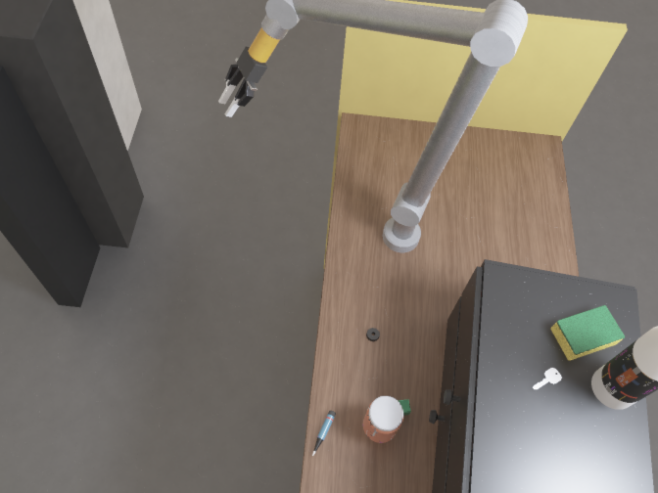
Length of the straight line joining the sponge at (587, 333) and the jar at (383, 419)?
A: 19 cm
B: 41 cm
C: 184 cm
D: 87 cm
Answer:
B
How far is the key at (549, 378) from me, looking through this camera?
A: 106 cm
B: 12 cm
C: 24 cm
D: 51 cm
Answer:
A
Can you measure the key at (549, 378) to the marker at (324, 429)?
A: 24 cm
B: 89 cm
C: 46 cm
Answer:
C
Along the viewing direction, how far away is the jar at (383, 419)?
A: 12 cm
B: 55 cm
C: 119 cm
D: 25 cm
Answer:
C
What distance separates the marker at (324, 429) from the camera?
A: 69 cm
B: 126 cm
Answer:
B
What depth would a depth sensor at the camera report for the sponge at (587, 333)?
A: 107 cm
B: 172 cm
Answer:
A
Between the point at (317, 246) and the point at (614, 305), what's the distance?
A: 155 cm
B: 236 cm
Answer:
A
